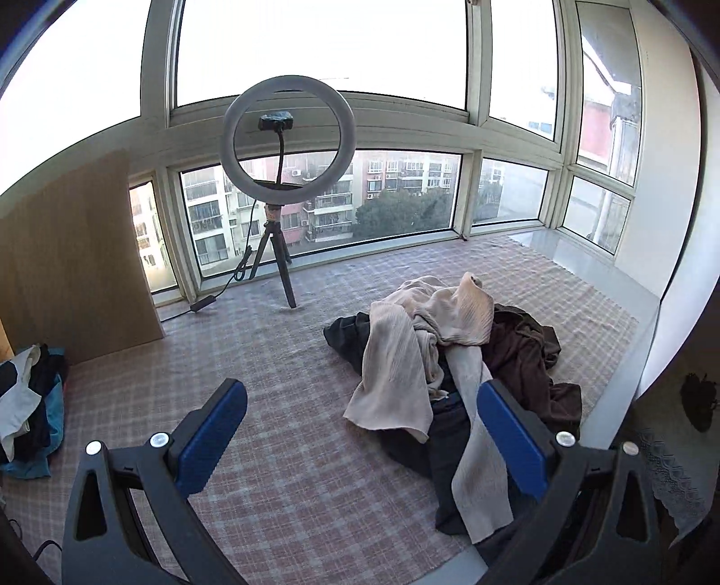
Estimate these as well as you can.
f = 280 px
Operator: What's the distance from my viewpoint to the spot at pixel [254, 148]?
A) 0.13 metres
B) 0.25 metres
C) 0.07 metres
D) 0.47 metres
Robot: D) 0.47 metres
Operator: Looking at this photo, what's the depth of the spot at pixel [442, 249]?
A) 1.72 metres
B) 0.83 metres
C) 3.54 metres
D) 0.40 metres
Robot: B) 0.83 metres
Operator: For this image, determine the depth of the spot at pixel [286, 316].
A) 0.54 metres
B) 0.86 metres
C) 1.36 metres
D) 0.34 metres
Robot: A) 0.54 metres
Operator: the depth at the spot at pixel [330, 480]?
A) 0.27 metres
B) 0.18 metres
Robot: A) 0.27 metres
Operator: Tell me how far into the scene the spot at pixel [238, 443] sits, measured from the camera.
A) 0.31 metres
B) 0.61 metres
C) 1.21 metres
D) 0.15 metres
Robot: A) 0.31 metres
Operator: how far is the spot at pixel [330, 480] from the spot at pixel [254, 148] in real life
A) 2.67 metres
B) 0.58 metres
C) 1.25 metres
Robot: B) 0.58 metres
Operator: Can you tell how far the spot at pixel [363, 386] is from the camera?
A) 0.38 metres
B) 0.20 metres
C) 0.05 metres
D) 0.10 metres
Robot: A) 0.38 metres
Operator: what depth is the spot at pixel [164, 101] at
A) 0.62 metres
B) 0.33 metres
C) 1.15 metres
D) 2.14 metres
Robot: B) 0.33 metres
